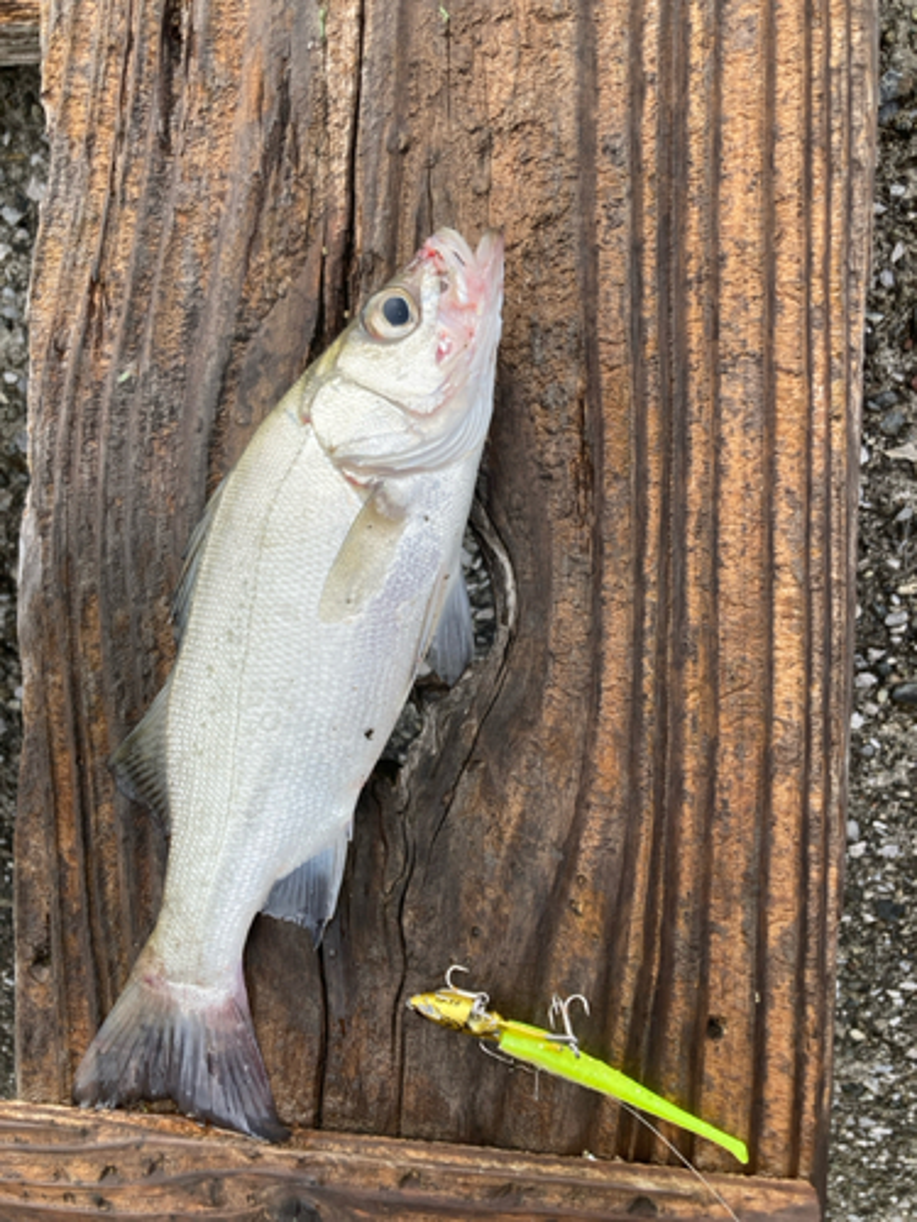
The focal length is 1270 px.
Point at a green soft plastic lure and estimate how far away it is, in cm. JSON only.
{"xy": [558, 1054], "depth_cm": 33.3}
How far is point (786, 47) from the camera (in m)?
0.327
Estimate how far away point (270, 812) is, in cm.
33.8
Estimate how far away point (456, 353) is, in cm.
33.2
